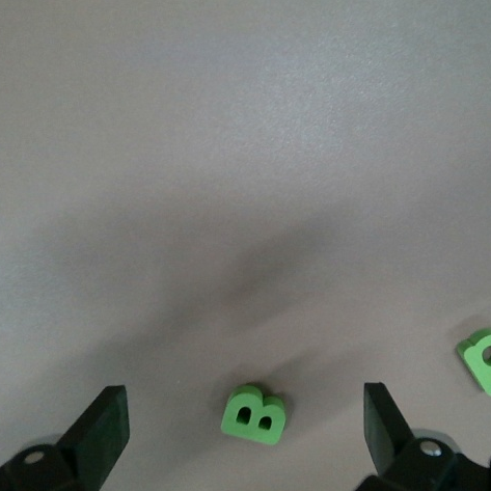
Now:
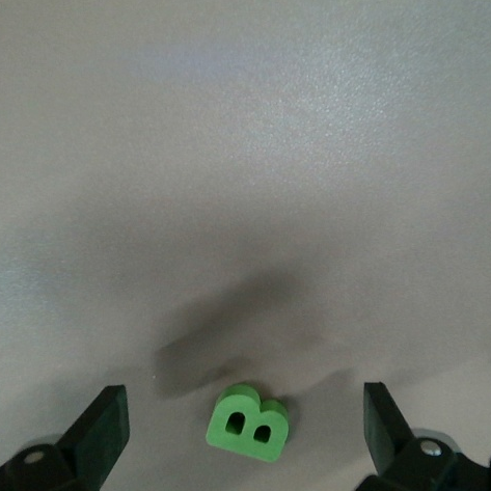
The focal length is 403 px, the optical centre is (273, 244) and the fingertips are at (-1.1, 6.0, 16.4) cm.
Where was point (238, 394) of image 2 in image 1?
[245, 393]
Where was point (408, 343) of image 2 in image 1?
[377, 345]
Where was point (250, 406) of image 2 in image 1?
[255, 401]
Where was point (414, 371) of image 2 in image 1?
[383, 367]
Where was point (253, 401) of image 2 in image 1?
[257, 397]
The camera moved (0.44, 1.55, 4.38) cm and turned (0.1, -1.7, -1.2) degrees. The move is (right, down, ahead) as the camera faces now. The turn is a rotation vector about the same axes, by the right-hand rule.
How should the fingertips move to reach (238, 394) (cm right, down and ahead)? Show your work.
Same point in image 1: (245, 393)
Lens distortion: small
Corrected for the turn = (245, 393) rotated by (-0.1, 1.7, 1.2) degrees = (254, 393)
Disparity in x = 254 − 238 = 16 px
Pixels from centre = 254 − 273 = -19 px
Depth = (focal length × move right − pixels from centre × move ahead) / disparity = (403 × 0.44 − (-19) × 4.38) / 16 = (177.32 − (-83.22)) / 16 = 260.54 / 16 = 16.3 cm
Right of the camera = (x − centre x) × depth / focal length = (238 − 273) × 16.3 / 403 = -1.4 cm
Down from the camera = (y − centre y) × depth / focal length = (394 − 244) × 16.3 / 403 = 6.1 cm
Offset = (right, down, depth) − fingertips = (-1.4, 6.1, 16.3) − (-1.1, 6.0, 16.4) = (-0.3, 0.1, -0.1) cm
Between the fingers? yes
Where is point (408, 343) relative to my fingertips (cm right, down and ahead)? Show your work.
Same point in image 1: (377, 345)
Lens distortion: small
Corrected for the turn = (377, 345) rotated by (-0.1, 1.7, 1.2) degrees = (388, 349)
Disparity in x = 388 − 408 = -20 px
Pixels from centre = 388 − 273 = 115 px
Depth = (focal length × move right − pixels from centre × move ahead) / disparity = (403 × 0.44 − 115 × 4.38) / (-20) = (177.32 − 503.7) / (-20) = -326.38 / (-20) = 16.3 cm
Right of the camera = (x − centre x) × depth / focal length = (408 − 273) × 16.3 / 403 = 5.5 cm
Down from the camera = (y − centre y) × depth / focal length = (343 − 244) × 16.3 / 403 = 4.0 cm
Offset = (right, down, depth) − fingertips = (5.5, 4.0, 16.3) − (-1.1, 6.0, 16.4) = (6.6, -2.0, -0.1) cm
Between the fingers? no
